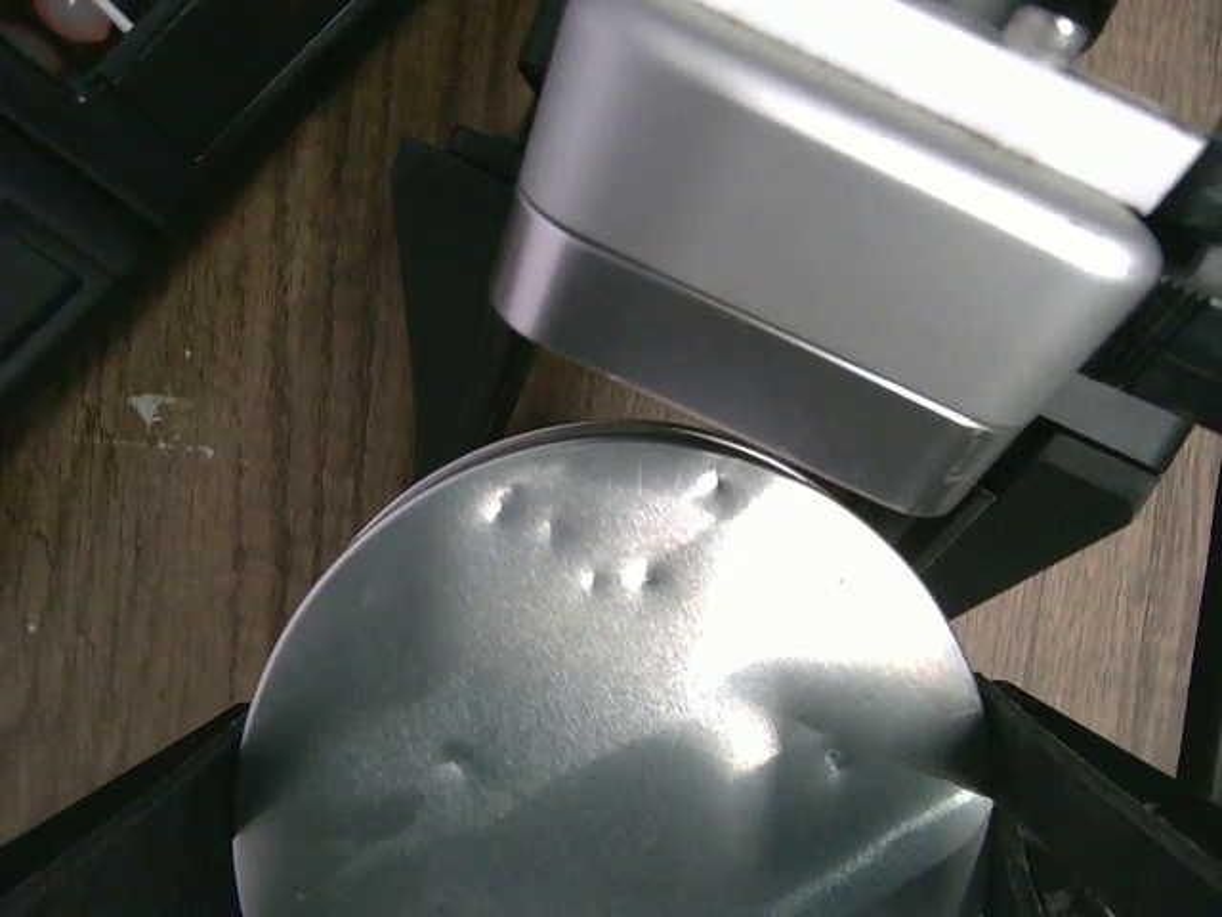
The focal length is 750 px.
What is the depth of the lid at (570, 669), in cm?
8.0
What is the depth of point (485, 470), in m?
0.078
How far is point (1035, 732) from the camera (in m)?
0.077
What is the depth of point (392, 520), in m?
0.077
